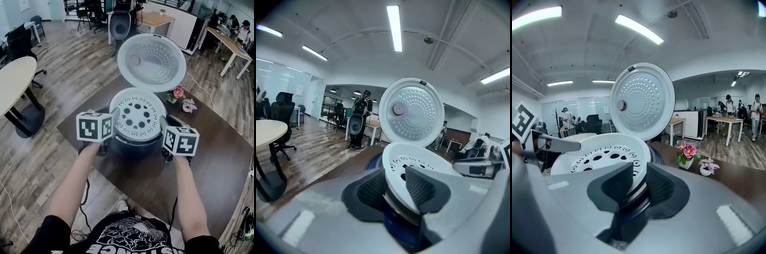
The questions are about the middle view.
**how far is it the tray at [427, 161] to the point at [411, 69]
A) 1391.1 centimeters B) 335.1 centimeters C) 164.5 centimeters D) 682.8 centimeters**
B

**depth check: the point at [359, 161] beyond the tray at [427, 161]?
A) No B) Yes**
B

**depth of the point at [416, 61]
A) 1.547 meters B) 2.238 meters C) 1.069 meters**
B

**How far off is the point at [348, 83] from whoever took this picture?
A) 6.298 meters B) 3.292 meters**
B

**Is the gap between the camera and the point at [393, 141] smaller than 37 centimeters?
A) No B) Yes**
B

